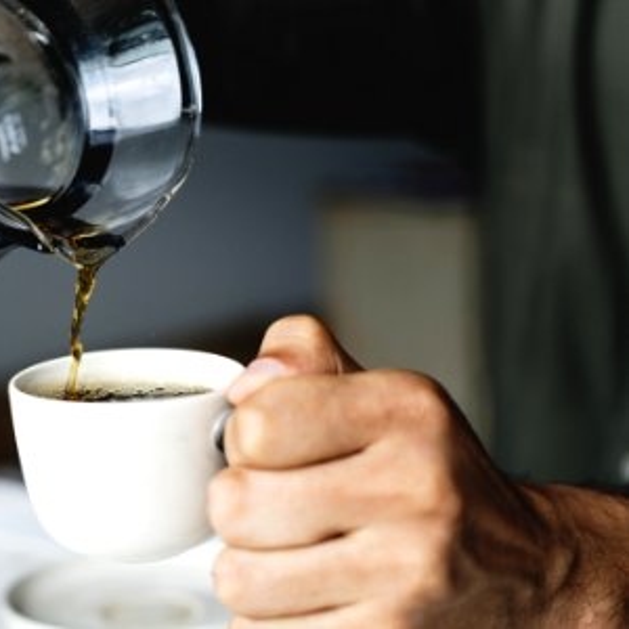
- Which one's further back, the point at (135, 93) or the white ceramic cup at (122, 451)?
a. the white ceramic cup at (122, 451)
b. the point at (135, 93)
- b.
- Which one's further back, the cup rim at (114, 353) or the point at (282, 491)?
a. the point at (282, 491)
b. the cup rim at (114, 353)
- b.
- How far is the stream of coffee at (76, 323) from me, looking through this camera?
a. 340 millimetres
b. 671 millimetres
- b.
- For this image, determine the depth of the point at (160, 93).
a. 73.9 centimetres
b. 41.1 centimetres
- a.
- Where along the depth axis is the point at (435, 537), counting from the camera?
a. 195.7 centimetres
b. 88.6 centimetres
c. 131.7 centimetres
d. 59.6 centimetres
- d.
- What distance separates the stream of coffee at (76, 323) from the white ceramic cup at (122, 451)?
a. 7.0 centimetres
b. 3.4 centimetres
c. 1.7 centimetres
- a.
